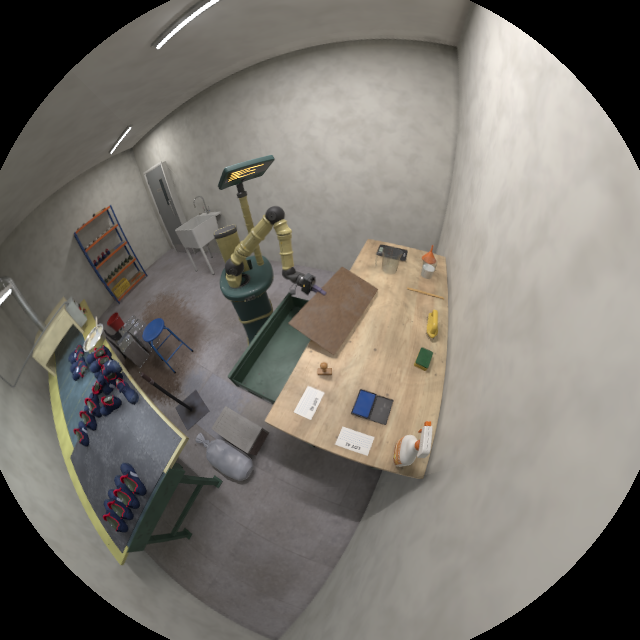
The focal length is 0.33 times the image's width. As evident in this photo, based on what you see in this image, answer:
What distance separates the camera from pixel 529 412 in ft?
0.72

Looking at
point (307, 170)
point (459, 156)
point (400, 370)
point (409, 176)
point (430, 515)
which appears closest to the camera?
point (430, 515)

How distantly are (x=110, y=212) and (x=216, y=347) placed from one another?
3.97m

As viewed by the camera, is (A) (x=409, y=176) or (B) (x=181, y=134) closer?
(A) (x=409, y=176)

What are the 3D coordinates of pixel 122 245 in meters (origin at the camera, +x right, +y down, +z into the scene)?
(-3.842, -1.449, 2.686)

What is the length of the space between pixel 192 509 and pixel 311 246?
10.319ft

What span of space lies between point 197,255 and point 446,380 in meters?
4.43

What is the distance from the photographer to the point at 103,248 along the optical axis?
252.5 centimetres

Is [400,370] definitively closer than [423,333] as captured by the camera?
Yes

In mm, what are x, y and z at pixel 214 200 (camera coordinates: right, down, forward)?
(-1623, -1838, 2638)

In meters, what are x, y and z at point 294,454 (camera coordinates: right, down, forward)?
(-0.196, 1.031, 1.401)

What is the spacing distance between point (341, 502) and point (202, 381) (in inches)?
65.82

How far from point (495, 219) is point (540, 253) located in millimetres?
367

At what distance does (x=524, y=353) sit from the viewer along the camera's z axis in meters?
0.29

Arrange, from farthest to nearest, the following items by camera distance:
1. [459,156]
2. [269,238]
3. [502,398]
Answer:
[269,238] → [459,156] → [502,398]

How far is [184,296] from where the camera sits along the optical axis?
2798 mm

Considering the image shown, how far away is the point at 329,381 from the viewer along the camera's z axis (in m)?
0.86

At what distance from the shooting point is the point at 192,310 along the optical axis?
256.6 cm

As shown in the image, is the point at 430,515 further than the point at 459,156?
No

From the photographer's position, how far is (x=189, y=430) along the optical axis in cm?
151.5

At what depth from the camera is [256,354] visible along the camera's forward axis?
3.649 ft

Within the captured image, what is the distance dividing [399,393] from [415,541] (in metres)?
0.58

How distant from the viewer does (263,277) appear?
3.990 ft
